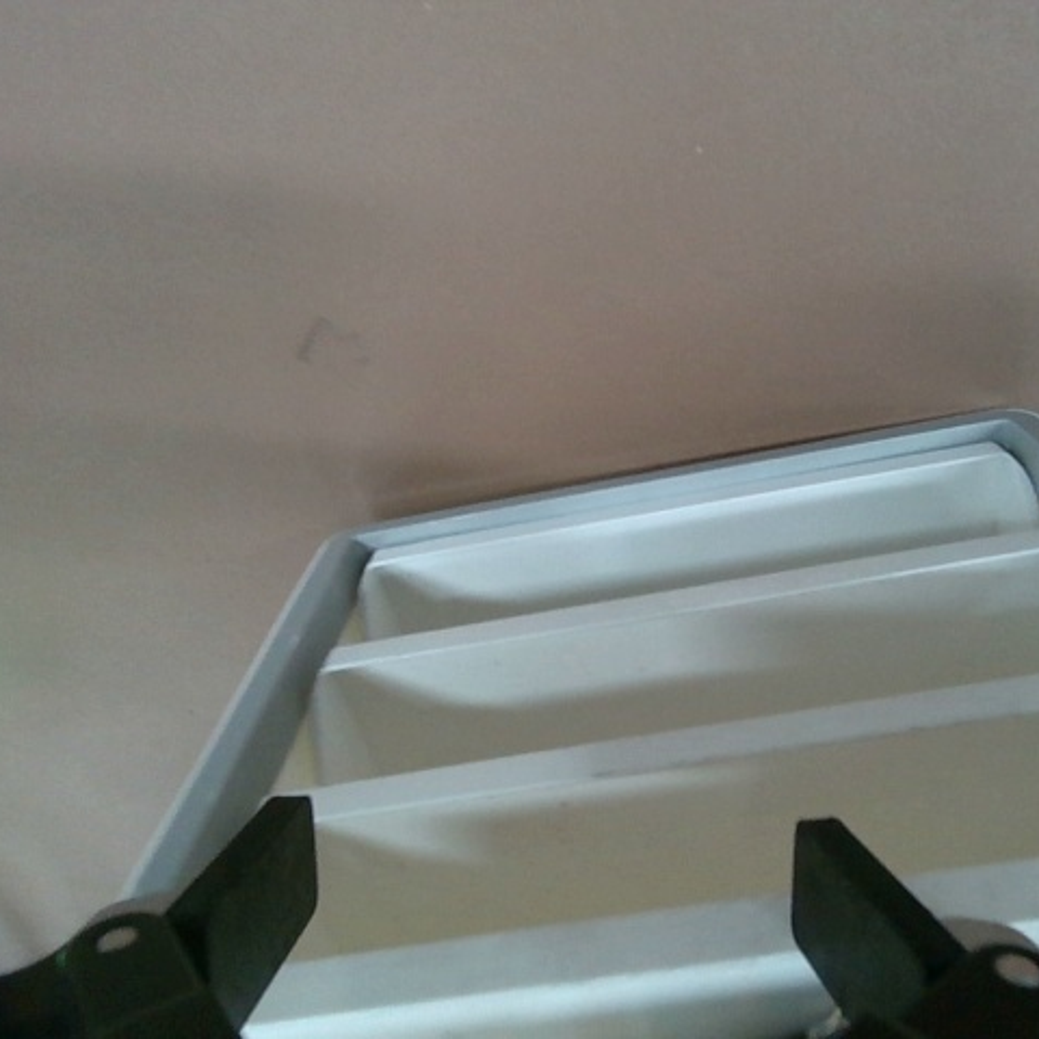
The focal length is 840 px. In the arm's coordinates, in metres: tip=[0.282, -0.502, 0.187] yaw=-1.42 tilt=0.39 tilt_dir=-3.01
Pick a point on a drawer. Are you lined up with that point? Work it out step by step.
Drawer: at (630, 988)
Spot straight below the gripper: (590, 457)
Error right in the picture ~ 0.013 m
Error up in the picture ~ -0.009 m
Picture right, in the arm's axes = (cos(yaw), sin(yaw)) = (cos(-1.42), sin(-1.42)) = (0.150, -0.989)
Picture up, in the arm's axes = (-sin(yaw), cos(yaw)) = (0.989, 0.150)
Move = error right * picture right + error up * picture up = 0.013 * (0.150, -0.989) + (-0.009) * (0.989, 0.150) = (-0.007, -0.014) m
New position = tip + move = (0.282, -0.502) + (-0.007, -0.014) = (0.275, -0.516) m
Length of the move = sqrt((-0.007)**2 + (-0.014)**2) = 0.016 m
Lined up (within 0.02 m)? 0.016 < 0.02, so yes
